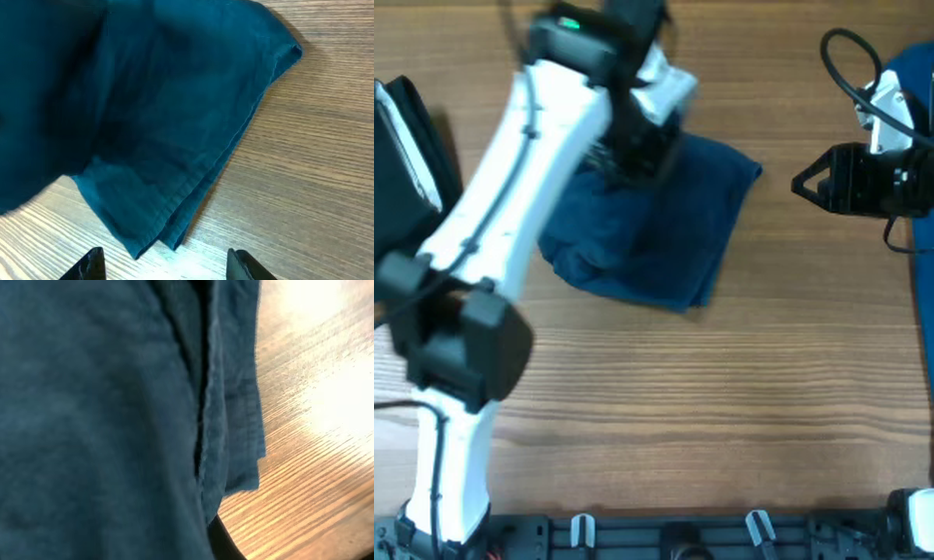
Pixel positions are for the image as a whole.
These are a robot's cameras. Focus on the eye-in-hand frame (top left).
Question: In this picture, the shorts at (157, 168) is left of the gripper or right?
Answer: Left, judging by the image.

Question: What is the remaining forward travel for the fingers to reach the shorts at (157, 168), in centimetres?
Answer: Approx. 21.5 cm.

